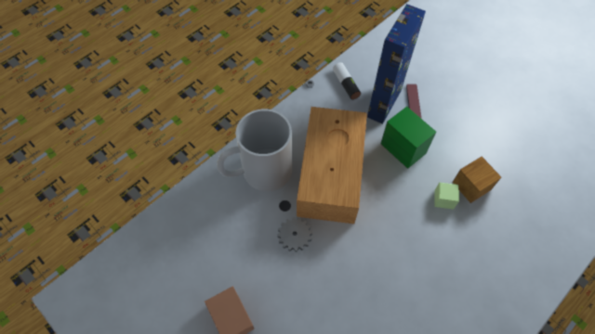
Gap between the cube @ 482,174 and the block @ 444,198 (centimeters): 1
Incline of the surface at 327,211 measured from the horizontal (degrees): 90
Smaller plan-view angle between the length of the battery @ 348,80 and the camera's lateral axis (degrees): 66
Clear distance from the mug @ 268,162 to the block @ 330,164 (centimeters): 2
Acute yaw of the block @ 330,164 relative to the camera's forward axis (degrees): 7
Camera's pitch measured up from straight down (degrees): 29
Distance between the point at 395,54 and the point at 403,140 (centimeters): 13
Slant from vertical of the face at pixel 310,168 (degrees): 90
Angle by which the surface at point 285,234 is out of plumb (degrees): 89
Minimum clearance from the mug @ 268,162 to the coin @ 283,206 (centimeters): 2
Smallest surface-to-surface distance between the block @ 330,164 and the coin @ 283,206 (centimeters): 1
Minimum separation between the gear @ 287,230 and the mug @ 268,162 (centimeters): 6
